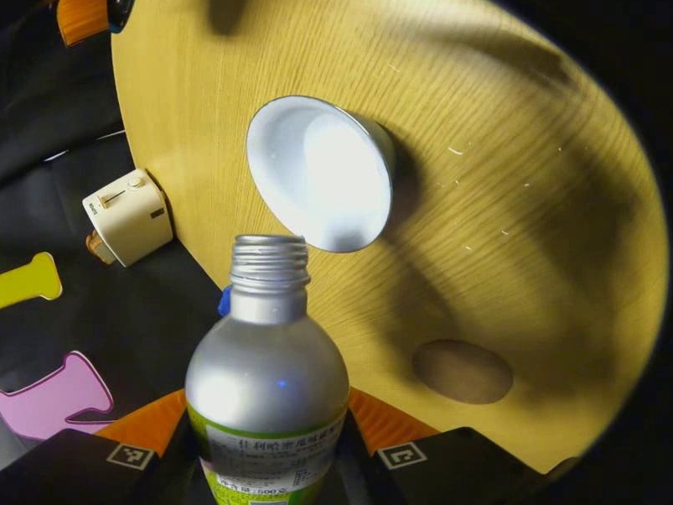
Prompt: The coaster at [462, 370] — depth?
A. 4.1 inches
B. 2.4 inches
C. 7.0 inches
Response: C.

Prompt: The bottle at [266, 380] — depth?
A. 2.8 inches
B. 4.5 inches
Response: A.

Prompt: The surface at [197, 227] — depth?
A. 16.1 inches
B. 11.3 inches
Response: A.

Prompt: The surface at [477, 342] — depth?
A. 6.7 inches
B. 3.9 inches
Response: A.

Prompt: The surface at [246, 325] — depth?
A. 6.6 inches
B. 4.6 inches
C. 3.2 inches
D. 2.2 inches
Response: C.

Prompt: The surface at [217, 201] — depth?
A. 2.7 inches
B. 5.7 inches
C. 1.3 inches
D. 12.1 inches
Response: D.

